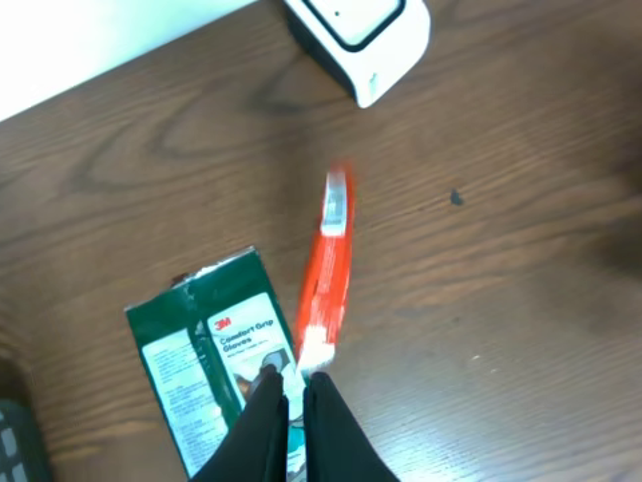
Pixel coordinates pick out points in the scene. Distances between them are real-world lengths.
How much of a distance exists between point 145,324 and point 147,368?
0.041 meters

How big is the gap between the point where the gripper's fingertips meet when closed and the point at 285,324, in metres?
0.308

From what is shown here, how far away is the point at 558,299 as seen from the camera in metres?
0.396

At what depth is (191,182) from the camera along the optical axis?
42.6cm

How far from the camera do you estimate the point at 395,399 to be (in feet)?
1.280

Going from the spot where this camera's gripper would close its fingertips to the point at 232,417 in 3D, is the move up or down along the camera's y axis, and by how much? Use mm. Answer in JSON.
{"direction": "down", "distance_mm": 121}

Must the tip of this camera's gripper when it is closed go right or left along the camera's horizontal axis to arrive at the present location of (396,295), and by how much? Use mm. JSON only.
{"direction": "right", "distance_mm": 76}

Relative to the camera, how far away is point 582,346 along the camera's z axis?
0.390 m

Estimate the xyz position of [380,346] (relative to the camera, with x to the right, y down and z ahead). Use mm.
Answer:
(53, 95, 397)

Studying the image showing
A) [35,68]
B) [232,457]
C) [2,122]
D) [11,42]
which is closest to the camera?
[232,457]

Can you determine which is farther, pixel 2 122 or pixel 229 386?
pixel 2 122

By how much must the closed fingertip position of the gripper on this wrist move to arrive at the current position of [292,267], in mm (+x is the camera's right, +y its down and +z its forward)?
(-20, -9, 315)

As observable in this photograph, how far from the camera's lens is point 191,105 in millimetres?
437

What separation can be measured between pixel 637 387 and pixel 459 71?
0.321 metres

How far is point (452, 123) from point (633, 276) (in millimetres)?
207

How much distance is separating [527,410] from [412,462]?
0.357ft

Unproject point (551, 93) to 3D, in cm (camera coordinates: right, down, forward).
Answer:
(21.6, -13.9, 42.2)

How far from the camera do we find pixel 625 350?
0.388m

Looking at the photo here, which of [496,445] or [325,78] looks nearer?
[496,445]

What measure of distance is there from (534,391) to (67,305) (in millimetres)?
442

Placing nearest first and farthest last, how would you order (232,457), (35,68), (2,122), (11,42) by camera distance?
(232,457), (11,42), (35,68), (2,122)

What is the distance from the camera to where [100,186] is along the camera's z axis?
16.93 inches

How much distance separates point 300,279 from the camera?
40.7 centimetres

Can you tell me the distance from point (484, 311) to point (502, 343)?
0.102ft

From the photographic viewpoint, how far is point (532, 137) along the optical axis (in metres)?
0.417

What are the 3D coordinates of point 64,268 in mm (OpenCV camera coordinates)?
(-259, 28, 420)
